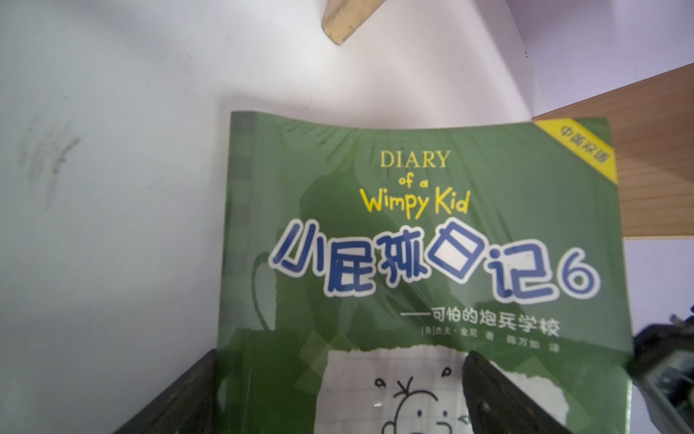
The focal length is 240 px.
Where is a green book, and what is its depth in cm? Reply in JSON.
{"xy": [413, 247], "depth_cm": 9.7}
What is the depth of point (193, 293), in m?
0.092
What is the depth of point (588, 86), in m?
0.469
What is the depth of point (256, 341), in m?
0.085
